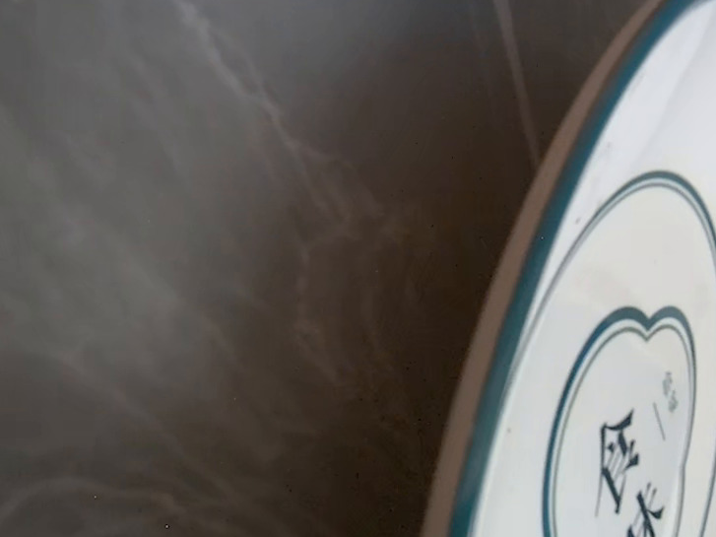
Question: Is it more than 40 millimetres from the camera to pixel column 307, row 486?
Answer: Yes.

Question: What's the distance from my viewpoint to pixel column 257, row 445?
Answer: 82 millimetres.

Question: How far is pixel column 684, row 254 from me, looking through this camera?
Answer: 140 millimetres.

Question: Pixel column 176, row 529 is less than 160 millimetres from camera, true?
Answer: Yes.

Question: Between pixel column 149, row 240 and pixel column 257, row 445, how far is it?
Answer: 27 millimetres.

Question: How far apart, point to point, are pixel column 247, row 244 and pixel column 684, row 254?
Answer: 102 millimetres.

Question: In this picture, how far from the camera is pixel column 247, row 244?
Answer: 81 millimetres.

